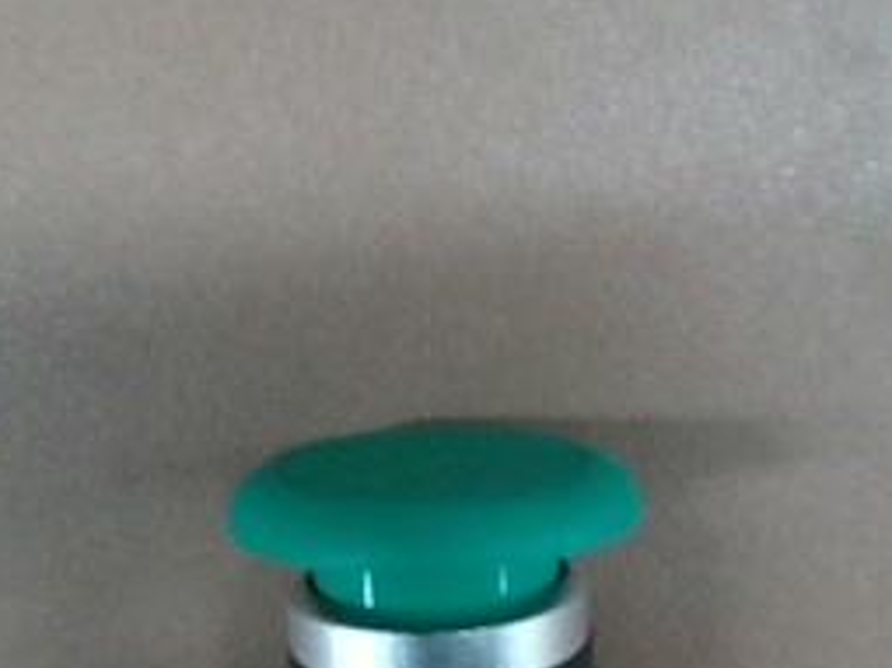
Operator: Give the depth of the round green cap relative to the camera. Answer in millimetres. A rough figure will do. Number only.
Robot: 124
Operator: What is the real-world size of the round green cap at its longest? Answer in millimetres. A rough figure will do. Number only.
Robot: 38
